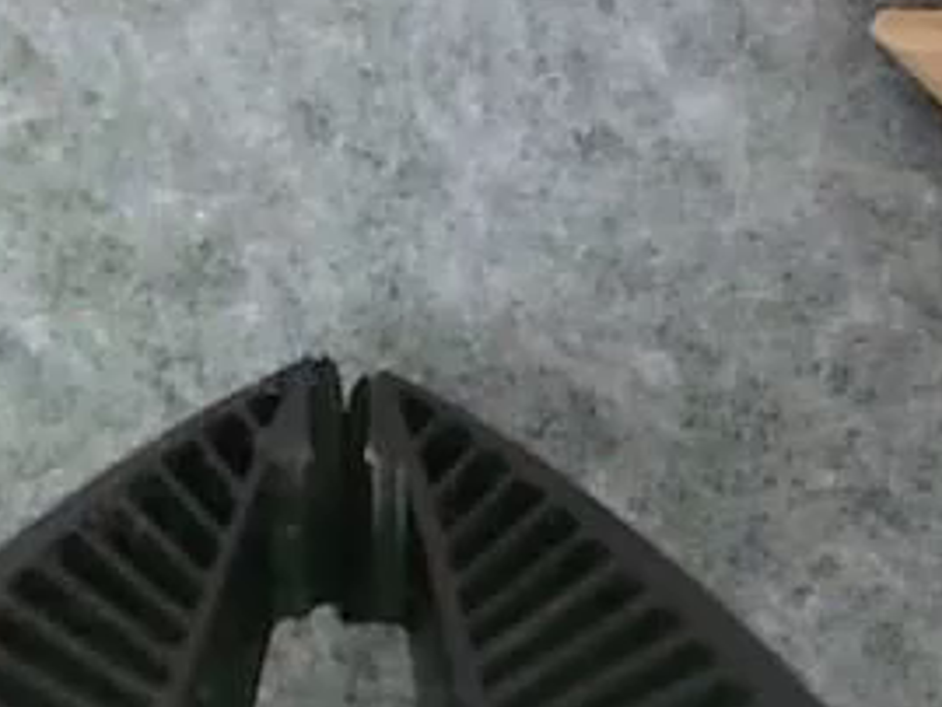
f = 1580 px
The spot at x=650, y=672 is 43 mm above the table.
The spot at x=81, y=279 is 0 mm above the table.
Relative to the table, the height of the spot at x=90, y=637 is 35 mm.
